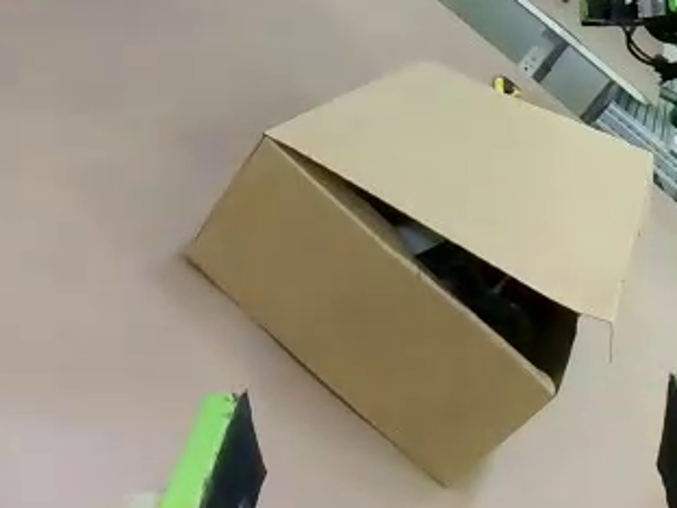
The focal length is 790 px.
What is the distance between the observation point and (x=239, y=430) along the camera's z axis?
0.139m

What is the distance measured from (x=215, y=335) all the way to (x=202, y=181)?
113 millimetres

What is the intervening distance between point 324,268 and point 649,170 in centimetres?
27.1

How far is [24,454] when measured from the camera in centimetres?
28.0

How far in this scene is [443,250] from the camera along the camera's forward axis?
375 millimetres

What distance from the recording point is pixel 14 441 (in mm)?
281

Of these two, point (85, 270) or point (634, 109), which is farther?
point (634, 109)

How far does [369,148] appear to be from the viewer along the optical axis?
1.277 ft

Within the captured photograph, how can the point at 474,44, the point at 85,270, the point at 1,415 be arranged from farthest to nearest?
the point at 474,44 > the point at 85,270 > the point at 1,415

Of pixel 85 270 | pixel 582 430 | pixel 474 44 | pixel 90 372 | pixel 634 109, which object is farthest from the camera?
pixel 634 109

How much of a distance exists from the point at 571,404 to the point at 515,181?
173 mm

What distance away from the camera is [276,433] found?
14.17 inches

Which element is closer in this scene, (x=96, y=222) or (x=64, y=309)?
(x=64, y=309)

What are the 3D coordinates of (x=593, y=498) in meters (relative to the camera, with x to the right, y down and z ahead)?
(0.151, 0.151, 0.445)

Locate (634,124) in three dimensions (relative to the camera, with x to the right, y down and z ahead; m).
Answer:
(0.725, -0.308, 1.812)

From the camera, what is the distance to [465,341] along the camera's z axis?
1.162 feet

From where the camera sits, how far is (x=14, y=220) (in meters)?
0.354

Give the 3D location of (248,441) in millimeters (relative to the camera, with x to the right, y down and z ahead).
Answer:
(-17, 35, 142)

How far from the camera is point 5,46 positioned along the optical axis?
43.4 cm

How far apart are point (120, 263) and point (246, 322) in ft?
0.231

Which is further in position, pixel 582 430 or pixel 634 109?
pixel 634 109

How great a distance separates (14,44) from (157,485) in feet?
0.936

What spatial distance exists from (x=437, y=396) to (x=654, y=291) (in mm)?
426
